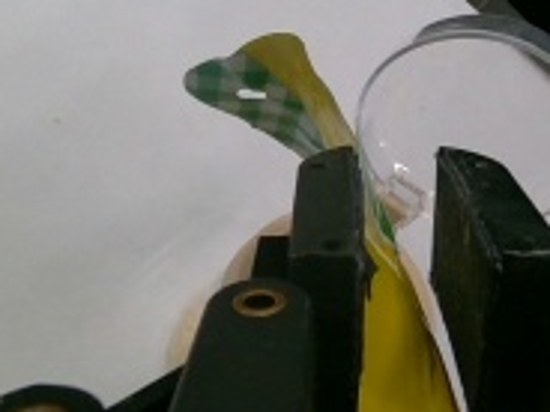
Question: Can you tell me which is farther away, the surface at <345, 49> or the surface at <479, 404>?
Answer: the surface at <345, 49>

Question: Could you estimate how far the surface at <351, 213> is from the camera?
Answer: approx. 3.5 inches

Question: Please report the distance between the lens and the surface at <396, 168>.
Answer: approx. 9.0 inches

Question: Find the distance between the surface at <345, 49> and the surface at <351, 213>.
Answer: approx. 13.0 inches

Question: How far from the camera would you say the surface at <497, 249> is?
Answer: approx. 3.0 inches

